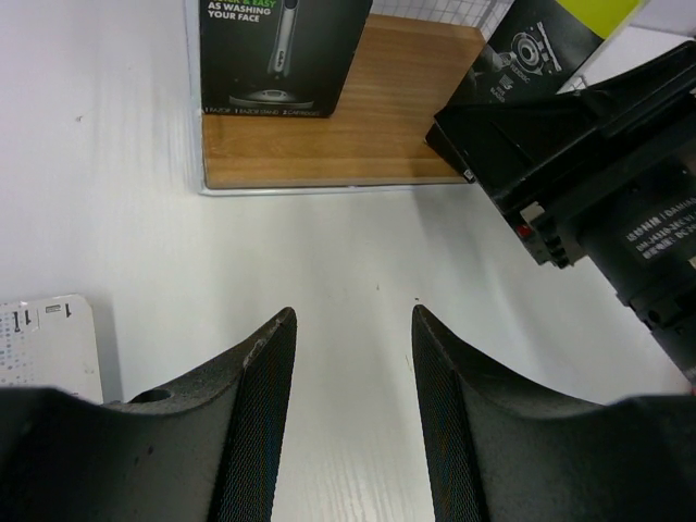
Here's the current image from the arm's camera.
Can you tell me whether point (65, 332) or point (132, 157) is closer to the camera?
point (65, 332)

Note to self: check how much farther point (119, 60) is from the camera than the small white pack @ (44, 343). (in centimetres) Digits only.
10.9

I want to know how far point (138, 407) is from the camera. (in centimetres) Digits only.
6.4

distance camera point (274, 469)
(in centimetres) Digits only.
10.9

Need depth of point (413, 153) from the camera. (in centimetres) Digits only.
33.9

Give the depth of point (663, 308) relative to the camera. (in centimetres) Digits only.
17.4

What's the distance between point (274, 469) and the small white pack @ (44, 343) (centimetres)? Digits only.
16.0

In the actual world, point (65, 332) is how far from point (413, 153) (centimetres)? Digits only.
26.1

